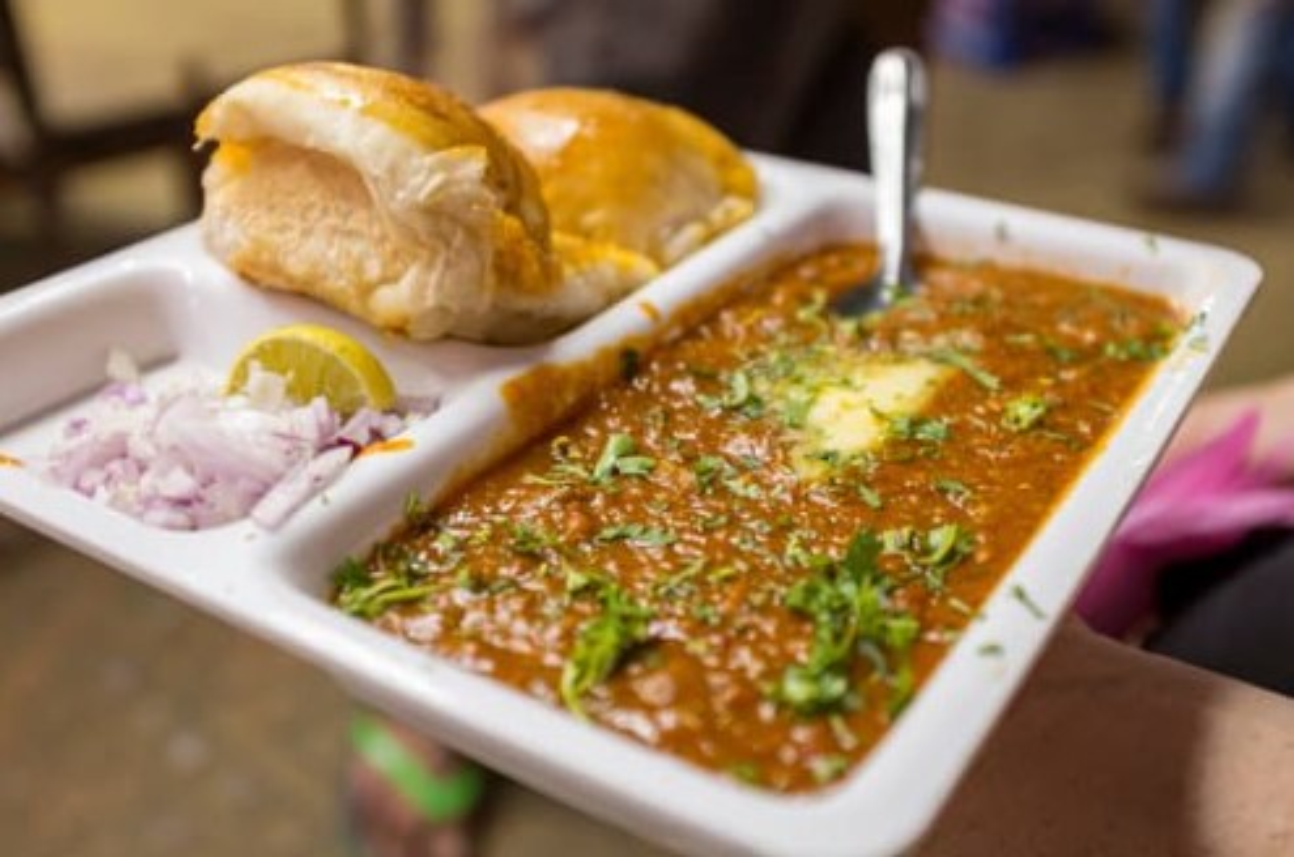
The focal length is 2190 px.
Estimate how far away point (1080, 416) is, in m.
0.486
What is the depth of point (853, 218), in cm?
58.5
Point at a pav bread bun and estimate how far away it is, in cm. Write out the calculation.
Position in the image: (385, 205)
Endpoints: (197, 121), (605, 304)
Size in the image = sqrt((605 - 197)**2 + (304 - 121)**2) = 447 px
Real size ~ 9.9 cm
Depth = focal length * real size / size in the image = 2190 * 9.9 / 447 = 48.5 cm
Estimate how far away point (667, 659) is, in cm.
41.1
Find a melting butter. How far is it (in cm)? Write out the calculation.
Position in the image: (856, 403)
Endpoints: (793, 435), (942, 364)
Size in the image = sqrt((942 - 793)**2 + (435 - 364)**2) = 165 px
Real size ~ 3.7 cm
Depth = focal length * real size / size in the image = 2190 * 3.7 / 165 = 49.1 cm
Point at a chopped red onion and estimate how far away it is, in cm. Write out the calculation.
Position in the image: (210, 450)
Endpoints: (48, 458), (427, 411)
Size in the image = sqrt((427 - 48)**2 + (458 - 411)**2) = 382 px
Real size ~ 7.9 cm
Depth = focal length * real size / size in the image = 2190 * 7.9 / 382 = 45.3 cm
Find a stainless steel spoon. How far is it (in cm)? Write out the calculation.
Position in the image: (892, 176)
Endpoints: (877, 309), (903, 48)
Size in the image = sqrt((903 - 877)**2 + (309 - 48)**2) = 262 px
Real size ~ 6.8 cm
Depth = focal length * real size / size in the image = 2190 * 6.8 / 262 = 56.8 cm
